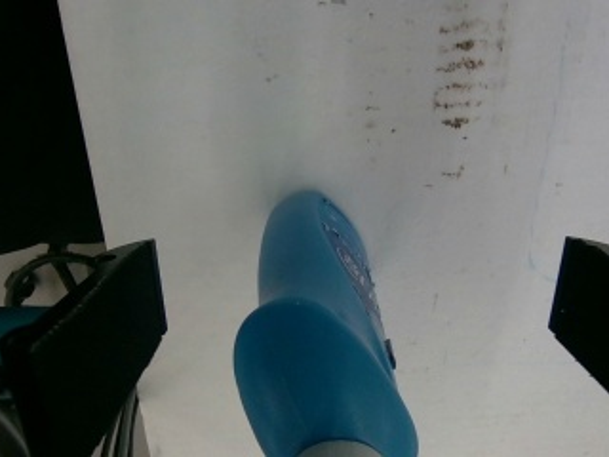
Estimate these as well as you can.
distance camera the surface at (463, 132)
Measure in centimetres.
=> 26.4cm
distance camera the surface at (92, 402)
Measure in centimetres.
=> 7.2cm
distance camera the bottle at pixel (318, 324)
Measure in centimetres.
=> 13.6cm
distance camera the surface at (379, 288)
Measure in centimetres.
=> 30.4cm
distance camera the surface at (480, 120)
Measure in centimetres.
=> 26.2cm
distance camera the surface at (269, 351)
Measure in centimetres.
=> 13.5cm
